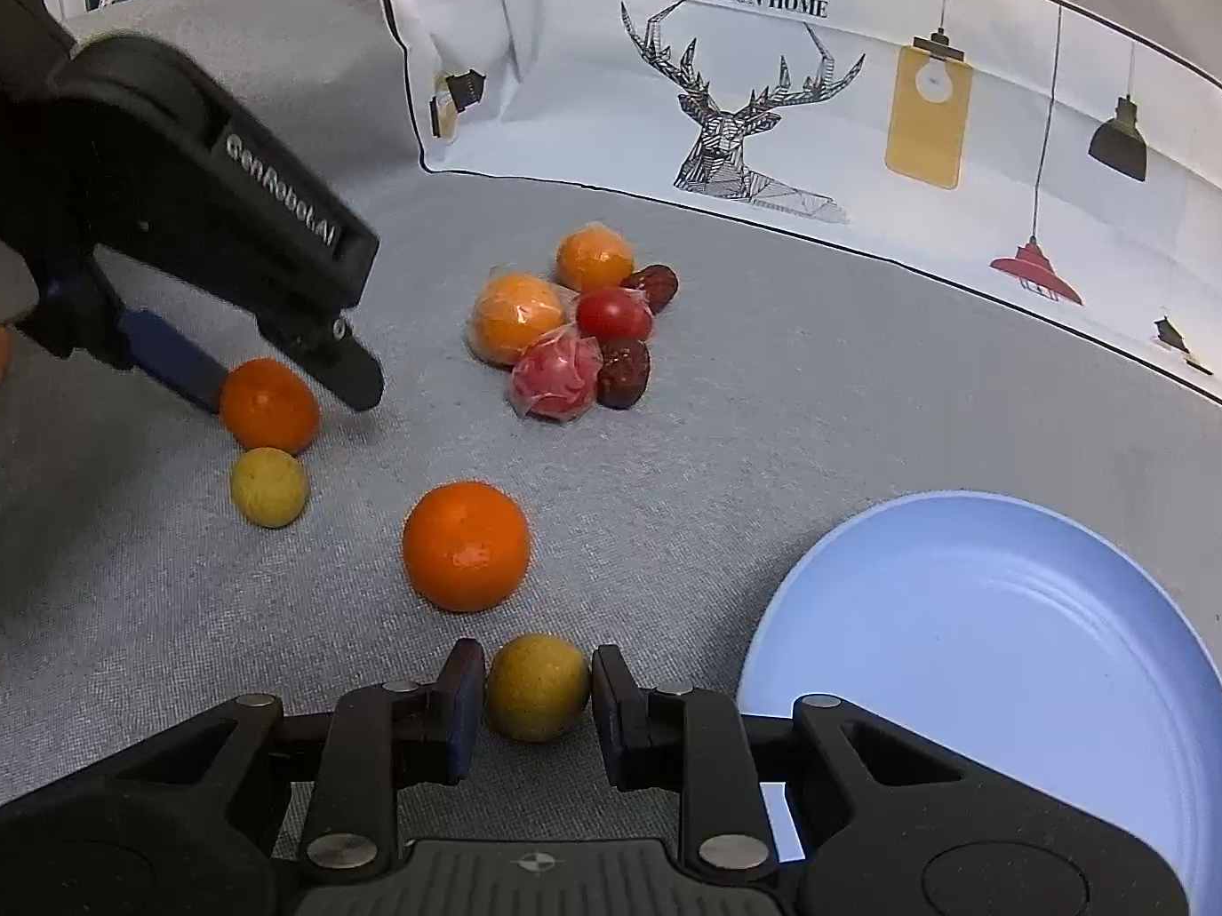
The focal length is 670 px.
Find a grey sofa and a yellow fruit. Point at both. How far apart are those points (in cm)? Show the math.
Grey sofa: pixel (722, 441), depth ≈ 24.8 cm
Yellow fruit: pixel (536, 688), depth ≈ 13.3 cm
Gap across the image ≈ 9.4 cm
Depth gap = 24.8 - 13.3 = 11.5 cm
Straight-line distance = sqrt(gap across the image^2 + depth gap^2) = sqrt(9.4^2 + 11.5^2) = 14.9 cm
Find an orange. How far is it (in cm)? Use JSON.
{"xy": [271, 405], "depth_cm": 21.8}
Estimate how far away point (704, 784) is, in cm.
7.1
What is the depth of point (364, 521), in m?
0.220
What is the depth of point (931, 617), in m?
0.185
